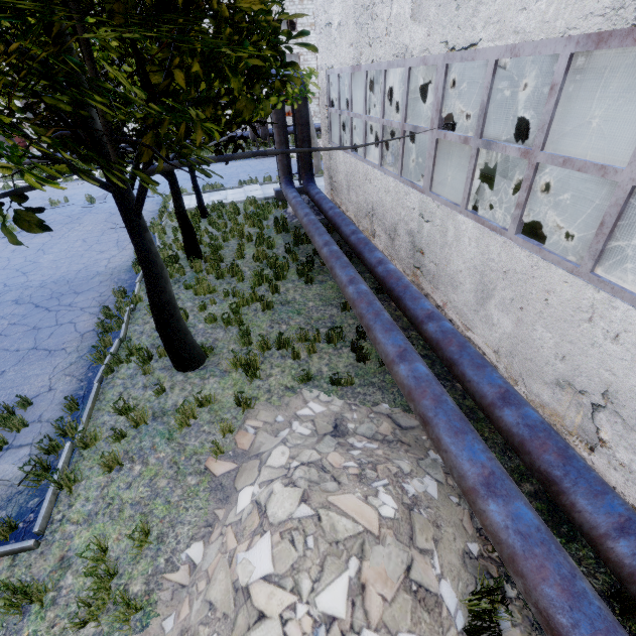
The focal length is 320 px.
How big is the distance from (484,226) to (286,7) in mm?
35648

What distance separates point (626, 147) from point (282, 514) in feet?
36.4

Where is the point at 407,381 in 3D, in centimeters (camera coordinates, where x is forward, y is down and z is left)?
(497, 98, -138)

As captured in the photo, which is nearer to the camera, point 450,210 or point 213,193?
point 450,210

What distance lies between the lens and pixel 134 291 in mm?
9411

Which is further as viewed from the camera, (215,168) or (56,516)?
(215,168)

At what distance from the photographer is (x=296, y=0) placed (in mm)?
29039

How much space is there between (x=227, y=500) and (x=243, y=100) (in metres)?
5.47

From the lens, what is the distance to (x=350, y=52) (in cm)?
972

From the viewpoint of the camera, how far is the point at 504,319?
5.66 meters

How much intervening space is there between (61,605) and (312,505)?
3427mm

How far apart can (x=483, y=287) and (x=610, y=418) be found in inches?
108

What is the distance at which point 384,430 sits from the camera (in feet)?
18.5

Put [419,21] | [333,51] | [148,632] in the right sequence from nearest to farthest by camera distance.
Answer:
[148,632] < [419,21] < [333,51]

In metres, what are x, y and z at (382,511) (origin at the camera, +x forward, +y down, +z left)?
(3.77, 2.27, -0.76)

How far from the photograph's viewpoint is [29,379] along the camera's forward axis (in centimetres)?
734

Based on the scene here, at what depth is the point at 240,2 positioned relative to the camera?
2.71m

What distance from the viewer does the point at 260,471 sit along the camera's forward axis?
4.84m

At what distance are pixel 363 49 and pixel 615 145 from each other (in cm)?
697

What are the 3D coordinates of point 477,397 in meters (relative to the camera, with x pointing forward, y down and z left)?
(4.81, 1.19, -2.38)

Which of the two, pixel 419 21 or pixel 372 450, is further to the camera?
pixel 419 21

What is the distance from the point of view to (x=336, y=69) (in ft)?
36.8

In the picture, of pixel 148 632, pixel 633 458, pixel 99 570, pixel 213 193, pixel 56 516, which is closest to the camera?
pixel 148 632
